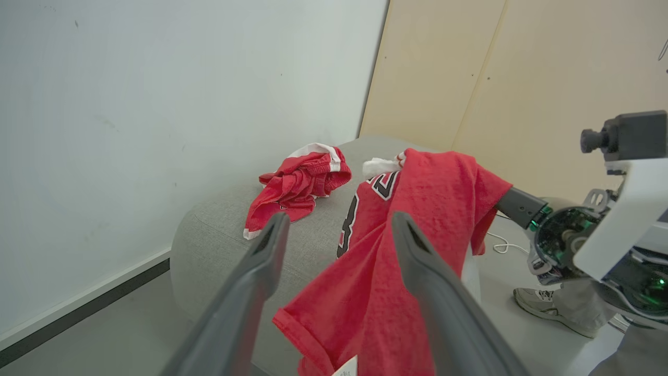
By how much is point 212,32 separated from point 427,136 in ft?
3.73

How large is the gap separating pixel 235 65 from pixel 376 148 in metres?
0.49

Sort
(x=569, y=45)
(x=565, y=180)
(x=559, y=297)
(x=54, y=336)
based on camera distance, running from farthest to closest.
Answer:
1. (x=565, y=180)
2. (x=569, y=45)
3. (x=559, y=297)
4. (x=54, y=336)

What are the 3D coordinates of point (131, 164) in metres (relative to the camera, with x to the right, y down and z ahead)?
(-0.422, -0.036, 0.529)

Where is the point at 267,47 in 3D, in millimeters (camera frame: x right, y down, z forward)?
(-191, -397, 753)

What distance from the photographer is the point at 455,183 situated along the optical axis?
0.648 feet

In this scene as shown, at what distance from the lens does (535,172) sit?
4.063 feet

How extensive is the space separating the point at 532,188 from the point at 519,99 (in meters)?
0.45

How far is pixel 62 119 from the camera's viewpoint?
0.40 metres

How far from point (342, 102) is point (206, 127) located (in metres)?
0.81

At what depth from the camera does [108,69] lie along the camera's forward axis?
436 mm

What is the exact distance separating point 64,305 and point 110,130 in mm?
369

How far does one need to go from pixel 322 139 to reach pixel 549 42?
42.15 inches

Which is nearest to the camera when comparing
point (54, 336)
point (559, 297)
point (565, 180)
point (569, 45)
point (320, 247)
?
point (320, 247)

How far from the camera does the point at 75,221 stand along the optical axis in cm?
46.6

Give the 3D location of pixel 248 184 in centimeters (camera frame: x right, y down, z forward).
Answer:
(-17.5, 0.6, 53.9)

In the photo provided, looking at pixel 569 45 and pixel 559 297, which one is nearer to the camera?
pixel 559 297

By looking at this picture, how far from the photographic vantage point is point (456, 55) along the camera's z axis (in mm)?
1192

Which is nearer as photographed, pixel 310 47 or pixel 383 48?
pixel 310 47

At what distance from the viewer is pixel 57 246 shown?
45.1 centimetres

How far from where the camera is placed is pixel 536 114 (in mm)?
1146

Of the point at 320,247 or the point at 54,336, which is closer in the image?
the point at 320,247

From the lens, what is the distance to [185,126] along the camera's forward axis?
61.2cm
